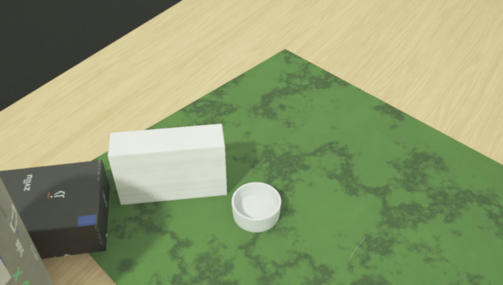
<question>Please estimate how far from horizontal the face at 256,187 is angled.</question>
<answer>About 89°.</answer>
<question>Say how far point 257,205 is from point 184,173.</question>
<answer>About 5.6 cm.</answer>
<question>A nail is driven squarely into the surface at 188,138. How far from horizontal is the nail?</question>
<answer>About 90°.</answer>
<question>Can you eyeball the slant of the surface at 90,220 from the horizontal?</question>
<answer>About 2°.</answer>
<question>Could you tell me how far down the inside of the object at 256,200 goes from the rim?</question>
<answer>About 1.2 cm.</answer>
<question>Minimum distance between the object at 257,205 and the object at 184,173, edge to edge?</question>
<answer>About 1.0 cm.</answer>
